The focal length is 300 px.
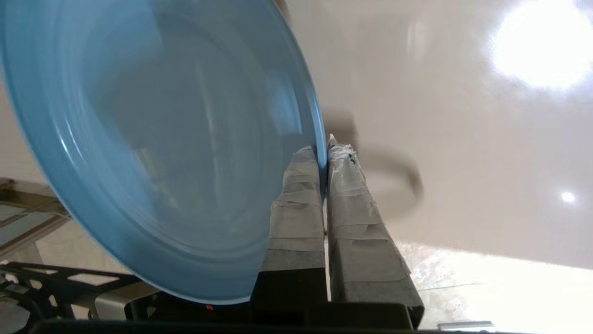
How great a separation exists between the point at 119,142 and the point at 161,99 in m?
0.046

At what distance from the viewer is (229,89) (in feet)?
0.590

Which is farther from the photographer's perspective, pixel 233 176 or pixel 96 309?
pixel 96 309

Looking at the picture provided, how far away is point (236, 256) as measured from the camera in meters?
0.200

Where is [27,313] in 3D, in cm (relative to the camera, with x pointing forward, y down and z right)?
(48.0, 23.8, -44.0)

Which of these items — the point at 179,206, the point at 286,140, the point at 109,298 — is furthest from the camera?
the point at 109,298

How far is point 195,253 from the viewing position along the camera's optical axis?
0.211 m

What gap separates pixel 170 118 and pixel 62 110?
0.070 meters

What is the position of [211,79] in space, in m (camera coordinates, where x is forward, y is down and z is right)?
(0.184, -0.054, -0.053)

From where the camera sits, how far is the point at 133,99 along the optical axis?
0.203m

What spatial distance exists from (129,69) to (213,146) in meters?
0.075

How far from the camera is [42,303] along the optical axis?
49.0cm

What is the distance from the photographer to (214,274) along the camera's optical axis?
0.199 meters

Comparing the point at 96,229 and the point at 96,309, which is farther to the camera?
the point at 96,309

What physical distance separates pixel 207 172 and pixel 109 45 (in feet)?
0.332

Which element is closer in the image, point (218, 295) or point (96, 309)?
point (218, 295)

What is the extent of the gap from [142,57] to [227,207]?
0.111 meters

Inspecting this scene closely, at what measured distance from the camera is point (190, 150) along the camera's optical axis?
0.208m

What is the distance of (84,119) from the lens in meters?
0.204

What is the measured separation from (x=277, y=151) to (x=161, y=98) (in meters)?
0.092

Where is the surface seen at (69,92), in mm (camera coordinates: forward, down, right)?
(196, -49, -152)

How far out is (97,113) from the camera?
0.205 metres

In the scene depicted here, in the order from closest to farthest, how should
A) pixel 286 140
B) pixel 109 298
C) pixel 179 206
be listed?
pixel 286 140, pixel 179 206, pixel 109 298
